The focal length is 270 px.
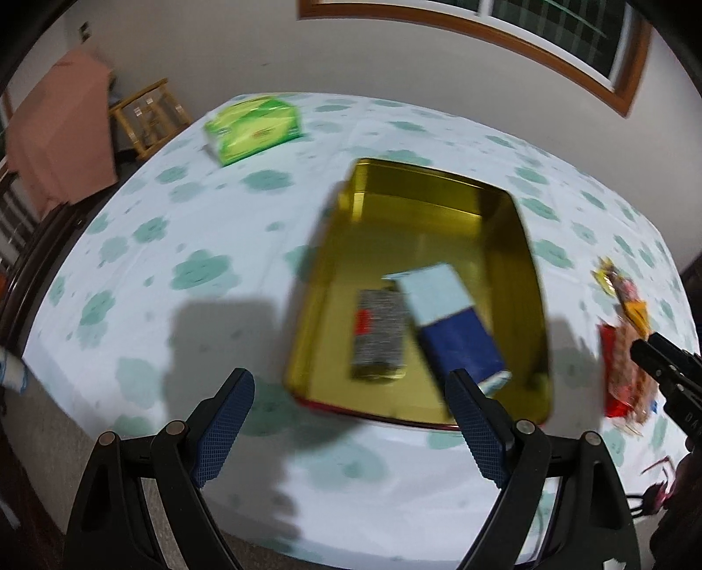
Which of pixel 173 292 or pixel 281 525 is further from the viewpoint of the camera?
pixel 173 292

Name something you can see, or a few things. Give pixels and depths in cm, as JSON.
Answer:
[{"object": "blue packet", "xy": [456, 327], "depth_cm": 19.6}, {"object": "gold tin", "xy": [421, 189], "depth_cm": 26.9}]

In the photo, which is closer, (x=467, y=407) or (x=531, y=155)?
(x=467, y=407)

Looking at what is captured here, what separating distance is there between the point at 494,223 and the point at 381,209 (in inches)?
5.27

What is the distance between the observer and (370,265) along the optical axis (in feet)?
0.805

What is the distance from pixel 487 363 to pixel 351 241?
165 millimetres

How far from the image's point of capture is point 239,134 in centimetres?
30.7

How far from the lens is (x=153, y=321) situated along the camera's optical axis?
0.209 m

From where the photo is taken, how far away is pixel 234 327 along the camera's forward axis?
0.210 meters

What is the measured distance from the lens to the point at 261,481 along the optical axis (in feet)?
0.498

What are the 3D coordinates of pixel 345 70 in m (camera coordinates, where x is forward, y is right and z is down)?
(0.876, -0.021, -1.003)

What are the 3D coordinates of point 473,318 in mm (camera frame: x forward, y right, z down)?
(200, 99, 16)

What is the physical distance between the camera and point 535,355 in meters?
0.168

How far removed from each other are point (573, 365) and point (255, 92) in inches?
61.20

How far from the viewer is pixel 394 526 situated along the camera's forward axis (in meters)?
0.138

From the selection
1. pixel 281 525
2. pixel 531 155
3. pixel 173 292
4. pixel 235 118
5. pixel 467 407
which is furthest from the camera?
pixel 531 155

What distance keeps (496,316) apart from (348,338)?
137mm

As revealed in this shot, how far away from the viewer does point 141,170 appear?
1.144ft
